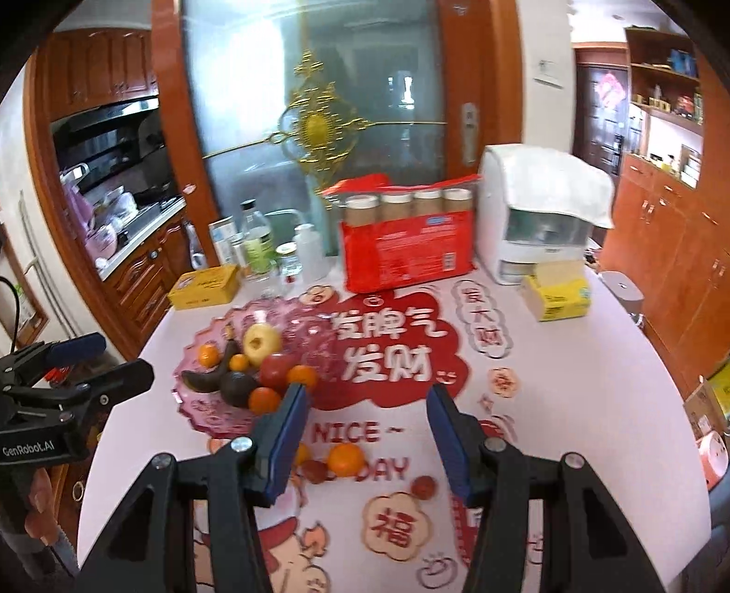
The surface at column 346, row 249 is at a depth of 55 centimeters.
For the surface at column 534, row 346 versus the surface at column 199, row 507, the deeper object is the surface at column 534, row 346.
The distance from the camera to the surface at column 384, row 468 is 31 centimeters.
The real-world distance between the surface at column 495, row 211 and the surface at column 199, row 507 is approximately 71 centimeters.
